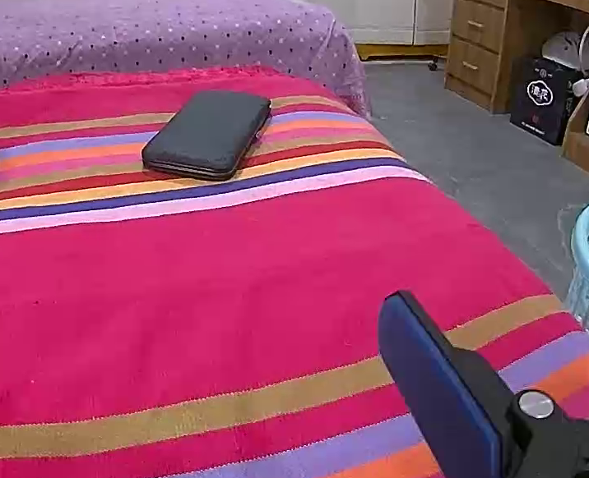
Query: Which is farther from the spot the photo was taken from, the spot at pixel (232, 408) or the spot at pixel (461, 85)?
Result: The spot at pixel (461, 85) is farther.
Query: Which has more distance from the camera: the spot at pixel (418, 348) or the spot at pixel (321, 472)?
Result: The spot at pixel (321, 472) is deeper.
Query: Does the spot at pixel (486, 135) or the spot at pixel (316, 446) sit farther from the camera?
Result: the spot at pixel (486, 135)
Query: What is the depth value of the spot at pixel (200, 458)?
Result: Close to 19.9 cm.
